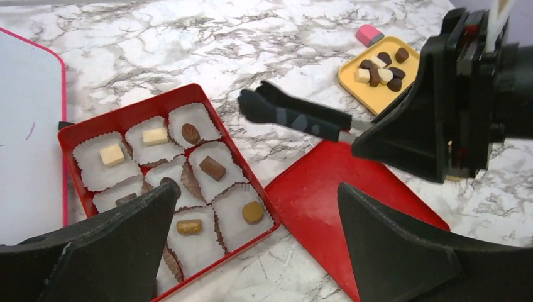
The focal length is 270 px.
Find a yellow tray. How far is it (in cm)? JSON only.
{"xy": [374, 97], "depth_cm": 53.9}
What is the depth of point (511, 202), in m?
0.483
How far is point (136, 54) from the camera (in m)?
0.497
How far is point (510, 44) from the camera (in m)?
0.159
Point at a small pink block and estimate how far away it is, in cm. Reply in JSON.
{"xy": [369, 34], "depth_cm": 59.9}
